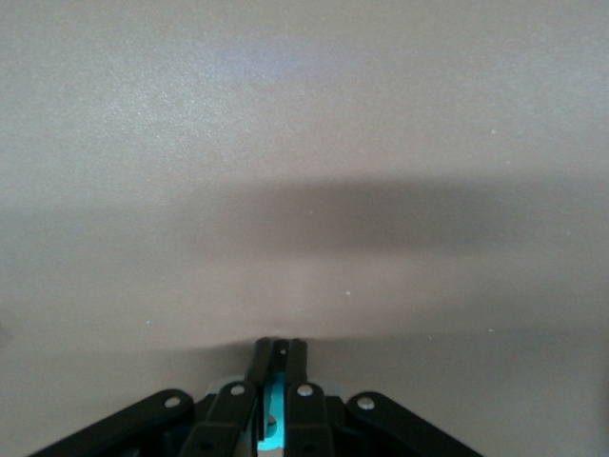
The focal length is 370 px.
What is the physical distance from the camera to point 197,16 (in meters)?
0.14

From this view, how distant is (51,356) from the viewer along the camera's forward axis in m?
0.16

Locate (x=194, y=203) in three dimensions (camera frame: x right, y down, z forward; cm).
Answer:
(-4.5, -1.1, 14.9)

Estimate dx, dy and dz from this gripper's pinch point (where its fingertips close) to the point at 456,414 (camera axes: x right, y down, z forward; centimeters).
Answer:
(7.8, 2.4, 0.2)

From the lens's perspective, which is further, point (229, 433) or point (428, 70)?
point (428, 70)

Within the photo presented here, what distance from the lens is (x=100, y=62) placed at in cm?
13.9

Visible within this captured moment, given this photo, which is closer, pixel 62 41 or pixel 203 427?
pixel 203 427

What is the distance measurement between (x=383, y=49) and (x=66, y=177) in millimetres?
135

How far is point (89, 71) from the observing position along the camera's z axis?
0.460 ft

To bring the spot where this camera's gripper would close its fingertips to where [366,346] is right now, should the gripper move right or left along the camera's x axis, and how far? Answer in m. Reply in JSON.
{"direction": "right", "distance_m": 0.037}

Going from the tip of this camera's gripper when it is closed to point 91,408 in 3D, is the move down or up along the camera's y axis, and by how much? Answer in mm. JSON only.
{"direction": "down", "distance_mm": 22}

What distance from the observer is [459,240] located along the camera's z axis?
0.494ft

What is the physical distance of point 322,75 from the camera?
140 mm

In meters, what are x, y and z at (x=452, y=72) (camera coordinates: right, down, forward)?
(0.055, -0.060, 0.139)

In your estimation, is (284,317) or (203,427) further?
(284,317)

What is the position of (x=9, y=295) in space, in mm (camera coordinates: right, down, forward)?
(-128, 28, 157)

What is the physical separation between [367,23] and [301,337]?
0.13m

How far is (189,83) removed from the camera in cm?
14.1

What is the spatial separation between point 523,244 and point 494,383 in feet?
0.21

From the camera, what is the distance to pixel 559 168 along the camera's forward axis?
14.5 cm

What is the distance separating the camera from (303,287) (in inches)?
6.10

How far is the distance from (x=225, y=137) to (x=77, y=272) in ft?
0.28

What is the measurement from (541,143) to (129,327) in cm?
18.6

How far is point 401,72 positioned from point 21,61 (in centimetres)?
14.5

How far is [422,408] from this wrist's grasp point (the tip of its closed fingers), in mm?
67
